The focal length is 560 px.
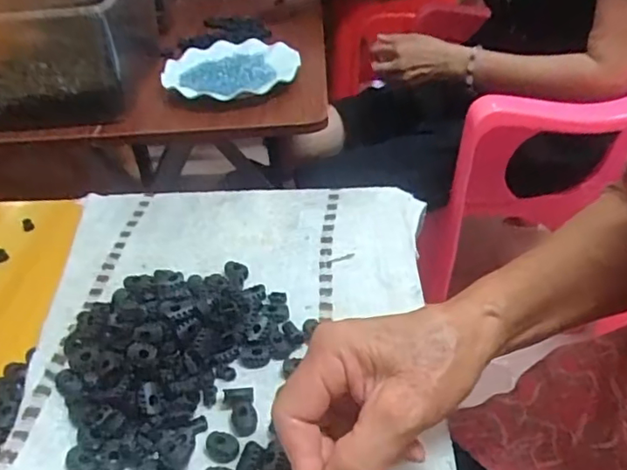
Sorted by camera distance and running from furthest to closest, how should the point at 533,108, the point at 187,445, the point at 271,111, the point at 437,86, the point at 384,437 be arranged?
the point at 437,86 → the point at 533,108 → the point at 271,111 → the point at 187,445 → the point at 384,437

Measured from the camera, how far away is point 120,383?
38.1cm

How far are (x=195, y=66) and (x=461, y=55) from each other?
38.6 centimetres

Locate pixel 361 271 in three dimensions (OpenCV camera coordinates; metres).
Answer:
(0.043, 0.032, 0.496)

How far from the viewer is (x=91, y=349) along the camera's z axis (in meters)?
0.402

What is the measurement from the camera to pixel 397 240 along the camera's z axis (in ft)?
1.738

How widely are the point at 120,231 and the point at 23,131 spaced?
23.5 cm

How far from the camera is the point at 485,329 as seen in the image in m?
0.287

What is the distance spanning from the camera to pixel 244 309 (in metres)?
0.447

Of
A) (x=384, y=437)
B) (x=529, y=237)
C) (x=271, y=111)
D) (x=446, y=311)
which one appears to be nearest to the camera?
(x=384, y=437)

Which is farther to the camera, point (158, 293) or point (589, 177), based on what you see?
point (589, 177)

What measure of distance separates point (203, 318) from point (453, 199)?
546 millimetres

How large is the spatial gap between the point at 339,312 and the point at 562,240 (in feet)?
0.612

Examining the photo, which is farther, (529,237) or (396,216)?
(529,237)

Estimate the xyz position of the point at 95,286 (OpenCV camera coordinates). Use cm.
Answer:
(-19.3, 4.5, 49.4)

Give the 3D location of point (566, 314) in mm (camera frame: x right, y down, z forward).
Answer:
(152, 48, 335)

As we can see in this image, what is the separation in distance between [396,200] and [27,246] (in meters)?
0.384

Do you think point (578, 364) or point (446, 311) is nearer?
point (446, 311)

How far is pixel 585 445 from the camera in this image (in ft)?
1.205

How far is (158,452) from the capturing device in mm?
358

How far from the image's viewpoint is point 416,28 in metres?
1.210

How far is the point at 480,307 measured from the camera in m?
0.294

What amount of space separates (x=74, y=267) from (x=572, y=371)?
0.432 metres
